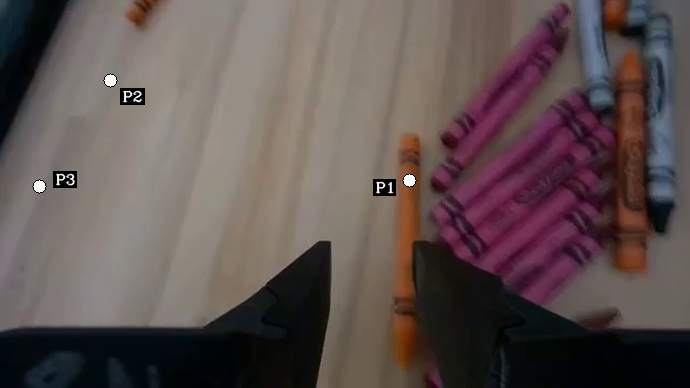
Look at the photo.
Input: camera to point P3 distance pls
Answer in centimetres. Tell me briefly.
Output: Roughly 19.1 cm from the viewpoint.
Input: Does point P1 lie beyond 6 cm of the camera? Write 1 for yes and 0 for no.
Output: 1
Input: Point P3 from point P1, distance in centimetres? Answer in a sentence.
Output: I get 20.1 cm.
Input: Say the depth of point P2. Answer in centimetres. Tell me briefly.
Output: 20.3 cm.
